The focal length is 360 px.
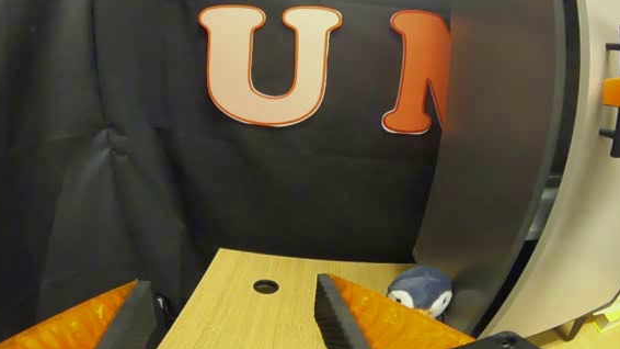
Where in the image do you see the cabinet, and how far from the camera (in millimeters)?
(493, 56), 430 millimeters

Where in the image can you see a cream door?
(608,199)

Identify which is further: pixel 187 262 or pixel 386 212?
pixel 187 262

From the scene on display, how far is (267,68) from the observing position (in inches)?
30.47

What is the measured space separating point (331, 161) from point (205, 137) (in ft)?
1.044

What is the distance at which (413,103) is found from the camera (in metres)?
0.770

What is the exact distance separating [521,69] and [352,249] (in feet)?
2.254

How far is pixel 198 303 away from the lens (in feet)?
2.216

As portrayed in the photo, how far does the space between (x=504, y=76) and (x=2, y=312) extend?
1.043 m

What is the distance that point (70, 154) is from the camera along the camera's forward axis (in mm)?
682

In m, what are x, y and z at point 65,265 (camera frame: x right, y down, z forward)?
(-0.580, 0.281, 0.699)

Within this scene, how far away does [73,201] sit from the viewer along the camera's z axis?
706mm

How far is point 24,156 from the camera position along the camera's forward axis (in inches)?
21.82

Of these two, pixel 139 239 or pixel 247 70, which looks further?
pixel 139 239

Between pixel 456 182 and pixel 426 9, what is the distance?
0.461 m

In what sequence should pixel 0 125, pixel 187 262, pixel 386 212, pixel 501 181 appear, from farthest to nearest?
1. pixel 187 262
2. pixel 386 212
3. pixel 0 125
4. pixel 501 181

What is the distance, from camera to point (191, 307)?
2.152 feet

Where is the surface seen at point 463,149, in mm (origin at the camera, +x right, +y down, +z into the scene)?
(257, -37, 547)

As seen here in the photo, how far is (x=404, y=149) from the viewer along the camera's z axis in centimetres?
81.4
